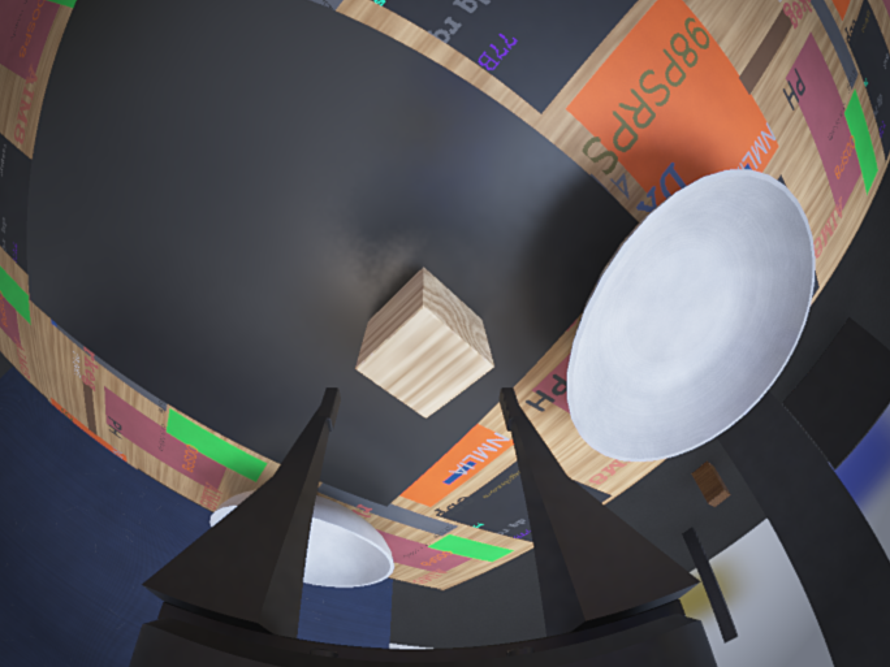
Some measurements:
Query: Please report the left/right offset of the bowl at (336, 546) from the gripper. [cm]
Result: Around 9 centimeters left.
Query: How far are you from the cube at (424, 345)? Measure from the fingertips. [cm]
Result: The fingertips are 2 centimeters from the cube at (424, 345).
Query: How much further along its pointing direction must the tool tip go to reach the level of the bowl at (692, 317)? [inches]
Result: That'd be 2 inches.
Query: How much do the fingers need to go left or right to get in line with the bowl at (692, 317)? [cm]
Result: Estimate: 17 centimeters right.
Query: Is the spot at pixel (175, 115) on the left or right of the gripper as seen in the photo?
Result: Left, that's it.
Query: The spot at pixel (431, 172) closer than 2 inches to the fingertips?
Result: no
